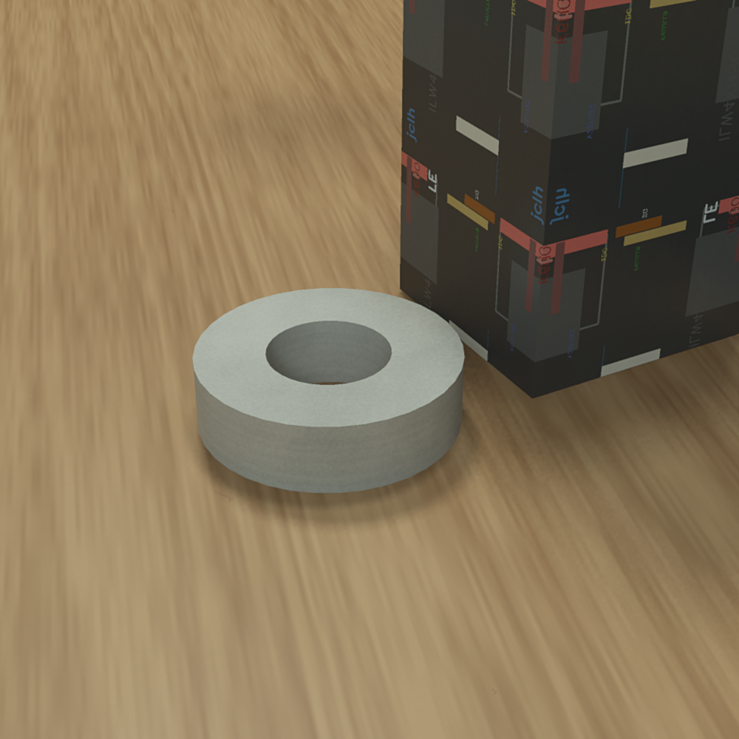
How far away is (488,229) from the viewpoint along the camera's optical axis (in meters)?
0.350

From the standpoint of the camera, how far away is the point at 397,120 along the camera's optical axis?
0.528m

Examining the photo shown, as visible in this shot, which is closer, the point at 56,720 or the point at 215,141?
the point at 56,720

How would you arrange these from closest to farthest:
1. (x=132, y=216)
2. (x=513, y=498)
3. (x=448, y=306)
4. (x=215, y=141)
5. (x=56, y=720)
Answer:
(x=56, y=720), (x=513, y=498), (x=448, y=306), (x=132, y=216), (x=215, y=141)

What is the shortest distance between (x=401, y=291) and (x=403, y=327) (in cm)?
5.9

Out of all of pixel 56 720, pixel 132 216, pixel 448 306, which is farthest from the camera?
pixel 132 216

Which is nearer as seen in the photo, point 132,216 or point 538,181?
point 538,181

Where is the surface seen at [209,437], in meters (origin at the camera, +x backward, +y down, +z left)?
(-0.329, 0.017, 0.040)

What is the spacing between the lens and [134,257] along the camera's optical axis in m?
0.425

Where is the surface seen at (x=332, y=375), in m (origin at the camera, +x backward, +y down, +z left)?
(-0.359, 0.002, 0.010)

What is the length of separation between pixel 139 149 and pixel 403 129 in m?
0.159

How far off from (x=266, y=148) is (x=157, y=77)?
0.313 ft

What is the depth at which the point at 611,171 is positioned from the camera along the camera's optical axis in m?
0.328

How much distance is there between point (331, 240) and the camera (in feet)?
1.427

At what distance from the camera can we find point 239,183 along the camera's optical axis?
0.475 metres

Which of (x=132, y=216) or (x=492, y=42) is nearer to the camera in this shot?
(x=492, y=42)

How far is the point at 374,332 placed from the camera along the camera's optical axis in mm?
347

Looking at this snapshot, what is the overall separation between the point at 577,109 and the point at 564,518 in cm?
9.6

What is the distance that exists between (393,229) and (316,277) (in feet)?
0.138

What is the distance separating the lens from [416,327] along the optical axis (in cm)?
34.7

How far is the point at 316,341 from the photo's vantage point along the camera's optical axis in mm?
353

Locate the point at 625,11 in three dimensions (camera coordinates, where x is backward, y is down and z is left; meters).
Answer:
(-0.307, -0.083, -0.059)

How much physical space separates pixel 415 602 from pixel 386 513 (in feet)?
0.104
